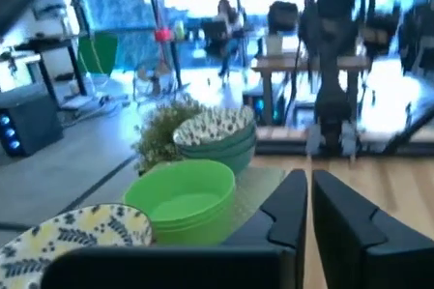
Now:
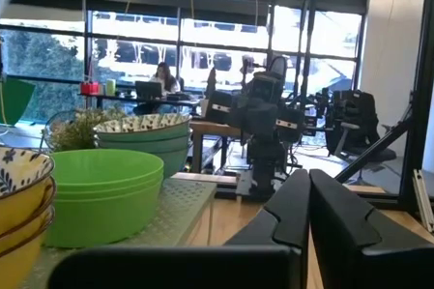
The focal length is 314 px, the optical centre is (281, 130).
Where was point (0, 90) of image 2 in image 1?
[92, 47]
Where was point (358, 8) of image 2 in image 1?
out of view
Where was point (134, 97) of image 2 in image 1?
[202, 37]
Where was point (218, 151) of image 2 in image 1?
[288, 82]
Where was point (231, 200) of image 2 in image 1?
[302, 157]
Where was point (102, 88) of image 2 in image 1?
[173, 33]
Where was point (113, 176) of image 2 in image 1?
[195, 185]
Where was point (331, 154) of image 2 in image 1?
[407, 71]
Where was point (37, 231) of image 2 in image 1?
hidden
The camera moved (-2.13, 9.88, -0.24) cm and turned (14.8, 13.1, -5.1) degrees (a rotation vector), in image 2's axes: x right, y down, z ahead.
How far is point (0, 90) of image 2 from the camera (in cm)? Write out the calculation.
Same point in image 1: (92, 47)
Lens distortion: too large to triangulate
Depth by eye ≈ 395.8 cm
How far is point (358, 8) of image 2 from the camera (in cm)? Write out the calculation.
Same point in image 1: out of view, so can't triangulate
Depth by eye ≈ 413.2 cm
